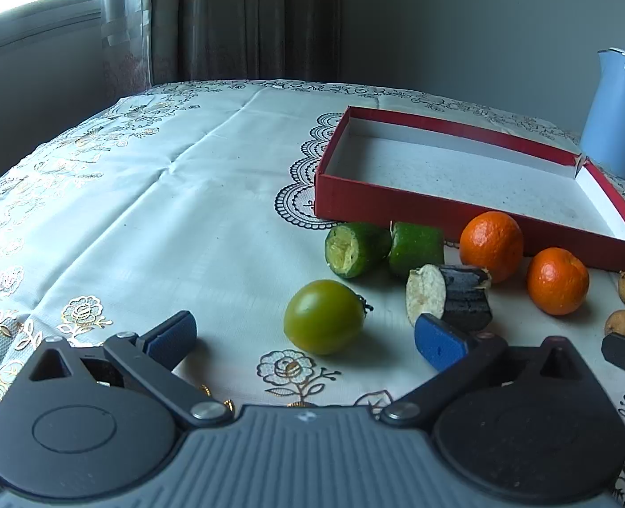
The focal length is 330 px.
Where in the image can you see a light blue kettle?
(622, 118)

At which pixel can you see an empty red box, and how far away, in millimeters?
[405, 207], 207 millimeters

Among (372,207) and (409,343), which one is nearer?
(409,343)

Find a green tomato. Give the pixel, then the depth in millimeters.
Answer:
[323,316], 137 millimeters

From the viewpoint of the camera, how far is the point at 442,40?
95.6 centimetres

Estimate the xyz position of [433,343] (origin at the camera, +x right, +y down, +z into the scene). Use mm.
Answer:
(47, 35, 120)

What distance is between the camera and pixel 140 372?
74 mm

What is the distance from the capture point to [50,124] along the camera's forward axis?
1.907 ft

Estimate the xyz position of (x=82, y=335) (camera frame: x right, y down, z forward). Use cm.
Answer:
(-12.1, 4.5, 14.1)

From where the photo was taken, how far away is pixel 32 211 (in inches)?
8.94

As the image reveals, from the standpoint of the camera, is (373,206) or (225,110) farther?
(225,110)

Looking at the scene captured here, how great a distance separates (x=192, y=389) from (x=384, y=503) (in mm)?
51

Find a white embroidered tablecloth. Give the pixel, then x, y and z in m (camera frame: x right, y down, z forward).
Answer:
[138,202], at (-0.143, -0.041, 0.243)

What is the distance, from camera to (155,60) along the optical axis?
0.606 meters

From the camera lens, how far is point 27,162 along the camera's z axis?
0.313 meters

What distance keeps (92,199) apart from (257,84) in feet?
1.452

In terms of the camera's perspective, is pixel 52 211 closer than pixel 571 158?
Yes

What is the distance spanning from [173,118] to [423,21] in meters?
1.044

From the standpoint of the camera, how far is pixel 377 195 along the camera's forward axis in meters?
0.207

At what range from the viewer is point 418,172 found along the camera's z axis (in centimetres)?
29.6

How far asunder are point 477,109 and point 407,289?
0.550m
